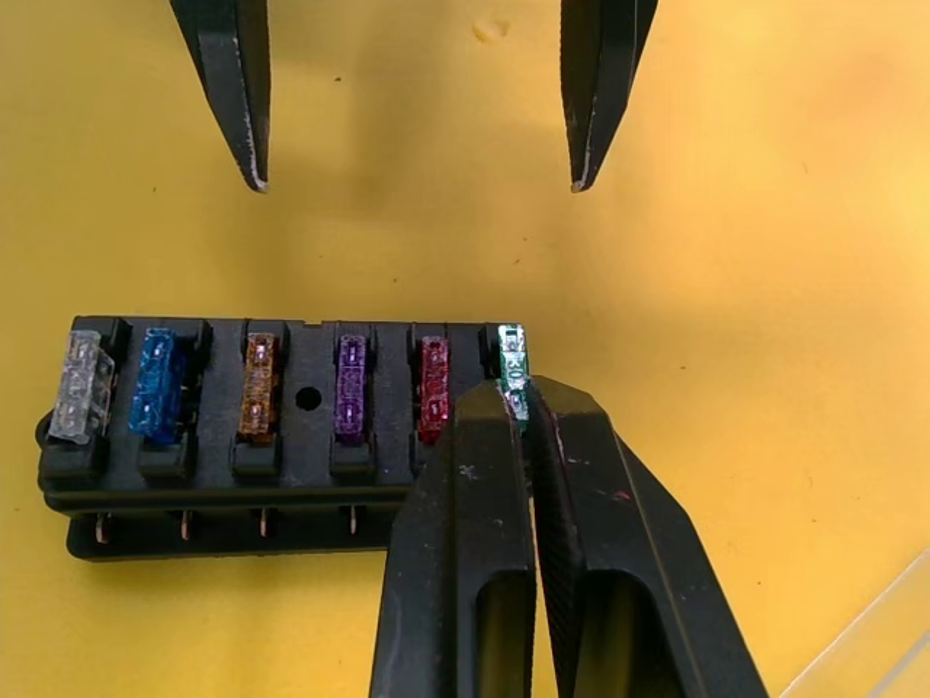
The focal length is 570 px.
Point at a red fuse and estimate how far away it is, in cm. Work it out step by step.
Pixel: (259, 410)
Endpoints: (255, 440), (266, 333)
Apparent size = sqrt((266 - 255)**2 + (440 - 333)**2) = 108 px
Real size ~ 2.2 cm
Depth = focal length * real size / apparent size = 570 * 2.2 / 108 = 11.6 cm
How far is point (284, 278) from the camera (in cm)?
14.6
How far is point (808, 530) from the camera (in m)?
0.14
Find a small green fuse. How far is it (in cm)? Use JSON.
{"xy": [515, 364], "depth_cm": 11.4}
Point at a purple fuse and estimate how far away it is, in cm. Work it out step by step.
Pixel: (350, 371)
Endpoints: (348, 442), (351, 336)
Apparent size = sqrt((351 - 348)**2 + (442 - 336)**2) = 106 px
Real size ~ 2.2 cm
Depth = focal length * real size / apparent size = 570 * 2.2 / 106 = 11.8 cm
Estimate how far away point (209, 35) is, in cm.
10.3
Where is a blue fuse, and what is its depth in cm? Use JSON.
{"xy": [156, 399], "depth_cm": 10.2}
